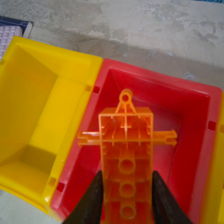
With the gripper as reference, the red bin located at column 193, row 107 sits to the right.
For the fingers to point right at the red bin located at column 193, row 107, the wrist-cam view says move up.
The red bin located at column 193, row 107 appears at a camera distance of 147 mm.
